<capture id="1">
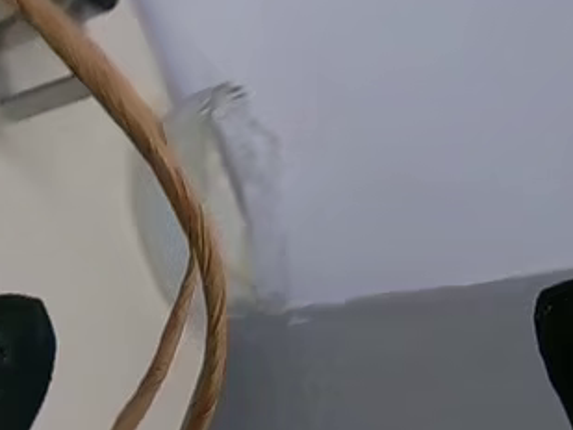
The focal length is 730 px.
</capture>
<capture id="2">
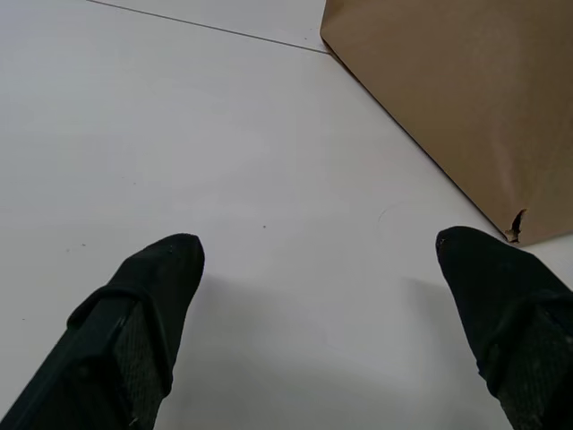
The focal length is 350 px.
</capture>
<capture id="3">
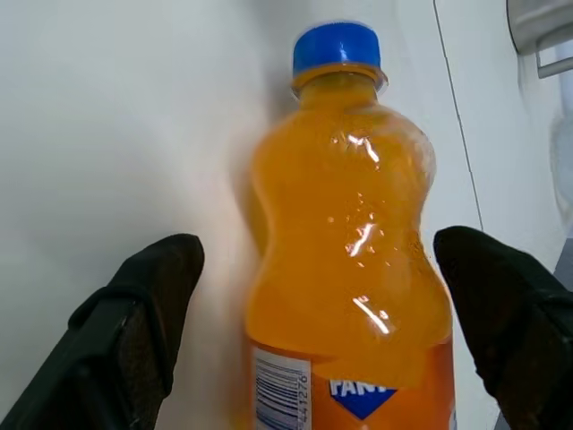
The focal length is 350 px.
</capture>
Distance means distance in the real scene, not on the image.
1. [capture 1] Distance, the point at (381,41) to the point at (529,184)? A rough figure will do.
About 17 centimetres.
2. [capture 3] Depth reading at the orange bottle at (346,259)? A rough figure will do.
About 9 centimetres.
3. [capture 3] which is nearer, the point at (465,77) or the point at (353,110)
The point at (353,110).
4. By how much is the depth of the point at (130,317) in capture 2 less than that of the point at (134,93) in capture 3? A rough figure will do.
4 centimetres.
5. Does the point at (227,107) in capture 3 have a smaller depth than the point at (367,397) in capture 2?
No.
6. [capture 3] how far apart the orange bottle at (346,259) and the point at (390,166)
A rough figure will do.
About 3 centimetres.
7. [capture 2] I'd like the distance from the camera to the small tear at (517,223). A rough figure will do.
About 14 centimetres.
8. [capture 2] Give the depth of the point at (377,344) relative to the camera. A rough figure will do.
About 11 centimetres.
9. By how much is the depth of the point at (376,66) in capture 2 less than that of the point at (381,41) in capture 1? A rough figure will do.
36 centimetres.
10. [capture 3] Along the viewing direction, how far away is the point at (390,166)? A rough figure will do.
About 10 centimetres.
